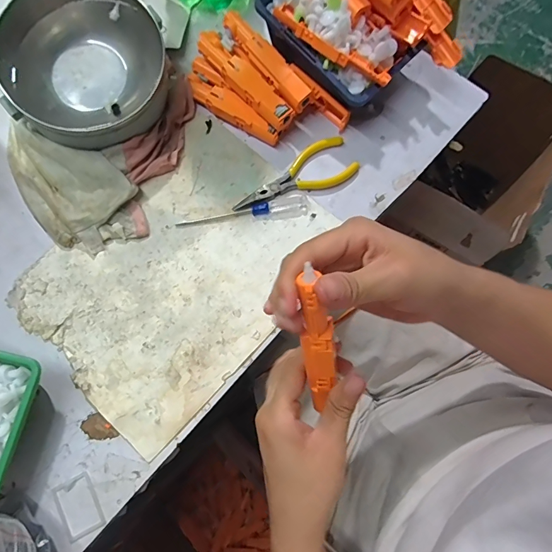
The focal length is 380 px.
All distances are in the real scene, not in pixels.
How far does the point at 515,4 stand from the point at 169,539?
167.3 centimetres

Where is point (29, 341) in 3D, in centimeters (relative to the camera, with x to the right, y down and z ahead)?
(-22.2, 5.9, 32.6)

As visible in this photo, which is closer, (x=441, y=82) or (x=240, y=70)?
(x=240, y=70)

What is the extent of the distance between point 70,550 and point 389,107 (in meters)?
0.499

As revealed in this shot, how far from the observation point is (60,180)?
0.354 metres

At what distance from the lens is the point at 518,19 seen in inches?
47.83

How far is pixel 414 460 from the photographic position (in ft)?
1.109

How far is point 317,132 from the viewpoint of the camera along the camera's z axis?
405 millimetres

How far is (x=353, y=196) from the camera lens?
0.386 metres

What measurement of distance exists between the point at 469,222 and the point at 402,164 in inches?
18.57

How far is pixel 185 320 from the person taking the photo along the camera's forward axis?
34.0 cm

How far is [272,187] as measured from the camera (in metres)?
0.377

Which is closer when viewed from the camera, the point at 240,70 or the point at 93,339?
the point at 93,339

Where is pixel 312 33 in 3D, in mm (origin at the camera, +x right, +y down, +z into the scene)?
(31, -211, 354)

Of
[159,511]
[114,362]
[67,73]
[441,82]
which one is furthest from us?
[159,511]

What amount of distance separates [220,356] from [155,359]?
5.8 cm

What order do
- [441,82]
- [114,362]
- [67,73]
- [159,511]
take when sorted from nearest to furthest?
[114,362], [67,73], [441,82], [159,511]

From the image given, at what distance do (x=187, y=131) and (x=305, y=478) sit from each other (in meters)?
0.338

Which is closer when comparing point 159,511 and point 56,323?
point 56,323

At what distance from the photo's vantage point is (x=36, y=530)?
0.856ft

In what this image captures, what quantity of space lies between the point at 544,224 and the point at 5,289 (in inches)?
49.63

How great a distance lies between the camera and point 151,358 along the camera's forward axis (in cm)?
32.7

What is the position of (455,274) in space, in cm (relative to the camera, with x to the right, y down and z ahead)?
(10.4, 0.0, 22.9)
